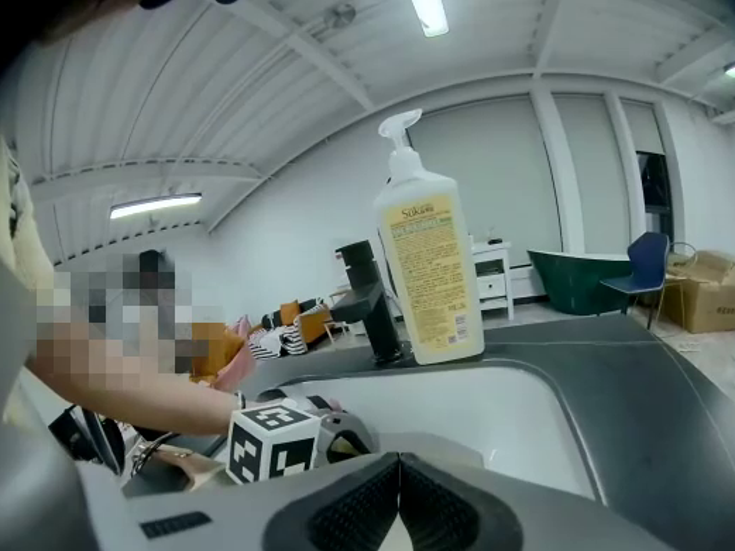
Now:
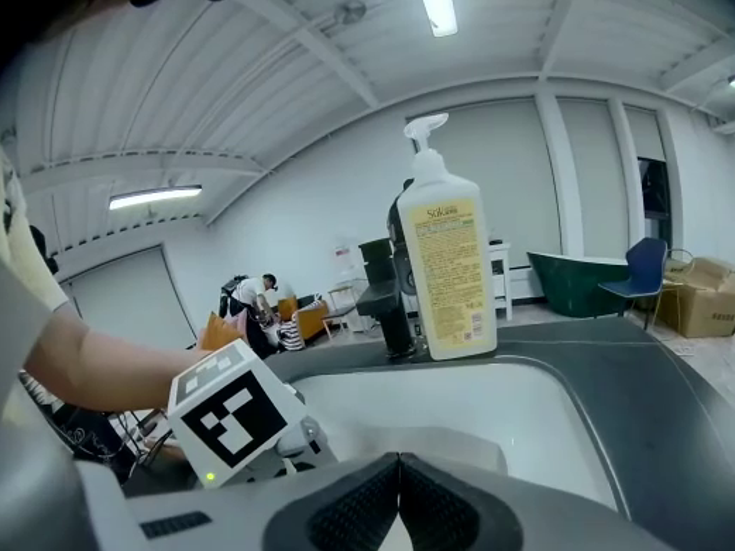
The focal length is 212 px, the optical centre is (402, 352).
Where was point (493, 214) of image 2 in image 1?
[489, 214]
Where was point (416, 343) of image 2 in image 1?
[403, 347]
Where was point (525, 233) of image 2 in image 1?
[525, 231]
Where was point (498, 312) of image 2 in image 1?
[493, 312]
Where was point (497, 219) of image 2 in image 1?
[495, 218]
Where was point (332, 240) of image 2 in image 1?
[330, 243]
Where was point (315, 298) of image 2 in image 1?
[316, 301]
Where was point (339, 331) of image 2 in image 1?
[341, 335]
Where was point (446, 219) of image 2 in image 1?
[422, 218]
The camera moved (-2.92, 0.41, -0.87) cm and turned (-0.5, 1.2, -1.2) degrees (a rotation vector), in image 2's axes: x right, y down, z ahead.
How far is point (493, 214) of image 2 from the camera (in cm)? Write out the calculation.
In image 1: (489, 214)
Lens distortion: too large to triangulate
Estimated depth ≈ 228.2 cm
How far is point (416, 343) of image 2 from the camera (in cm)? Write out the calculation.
In image 1: (403, 347)
Lens distortion: small
Corrected for the turn = (403, 347) rotated by (0.5, -1.2, 1.2) degrees = (399, 345)
Parallax in x = 399 - 416 = -17 px
Pixels from centre = 399 - 402 = -3 px
Depth = (focal length · move right - pixels from centre · move ahead) / parallax = (212 · (-2.92) - (-3) · (-0.87)) / (-17) = (-619.04 - 2.61) / (-17) = -621.65 / (-17) = 36.6 cm
